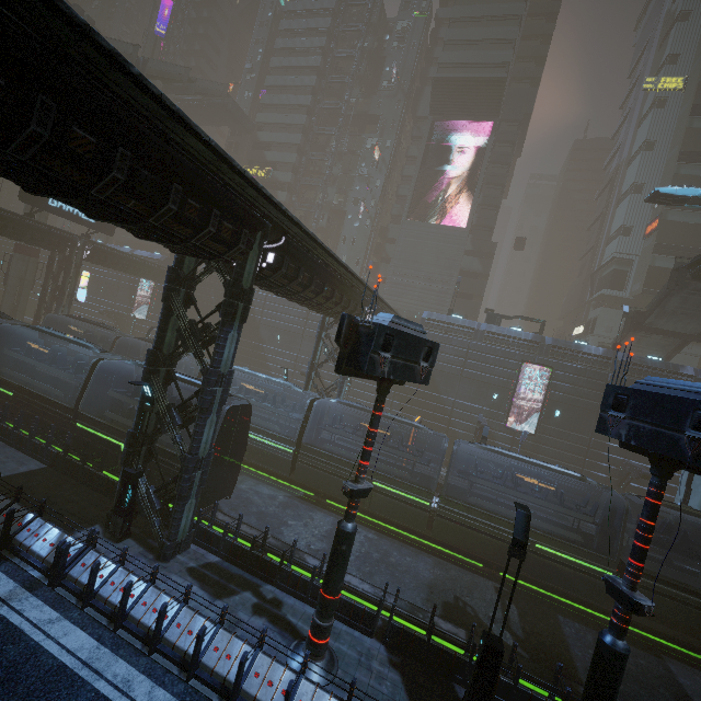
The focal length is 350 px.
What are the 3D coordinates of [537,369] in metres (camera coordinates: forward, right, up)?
(32.84, 17.50, -1.80)

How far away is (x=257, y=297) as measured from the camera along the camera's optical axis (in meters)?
42.6

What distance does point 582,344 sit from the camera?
32.8 m

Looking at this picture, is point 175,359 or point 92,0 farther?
point 92,0

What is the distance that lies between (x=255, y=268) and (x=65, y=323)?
27.9m

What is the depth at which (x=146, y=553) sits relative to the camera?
39.1 ft

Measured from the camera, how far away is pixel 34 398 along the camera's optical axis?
18.3m

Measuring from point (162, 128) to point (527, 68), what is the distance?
197ft

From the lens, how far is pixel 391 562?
17.0 metres

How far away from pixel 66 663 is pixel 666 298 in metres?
42.3

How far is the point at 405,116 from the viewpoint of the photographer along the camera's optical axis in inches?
2127

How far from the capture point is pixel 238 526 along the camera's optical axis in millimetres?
13422

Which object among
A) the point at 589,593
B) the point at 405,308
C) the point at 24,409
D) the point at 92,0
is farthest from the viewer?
the point at 92,0

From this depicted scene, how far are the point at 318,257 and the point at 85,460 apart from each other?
13358 millimetres

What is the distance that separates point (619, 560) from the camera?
51.5ft

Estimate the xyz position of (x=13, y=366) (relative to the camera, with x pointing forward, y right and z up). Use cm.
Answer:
(2125, -2042, -96)

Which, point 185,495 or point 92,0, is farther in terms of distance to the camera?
point 92,0

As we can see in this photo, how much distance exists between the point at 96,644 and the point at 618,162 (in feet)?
264

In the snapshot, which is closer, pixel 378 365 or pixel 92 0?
pixel 378 365

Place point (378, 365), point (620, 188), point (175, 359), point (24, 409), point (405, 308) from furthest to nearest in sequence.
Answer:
point (620, 188) > point (405, 308) > point (24, 409) > point (175, 359) > point (378, 365)

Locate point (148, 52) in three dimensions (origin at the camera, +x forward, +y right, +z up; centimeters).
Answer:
(5509, -3176, 4692)

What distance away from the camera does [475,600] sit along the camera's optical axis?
51.6 ft

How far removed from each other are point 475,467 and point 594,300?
4605 cm
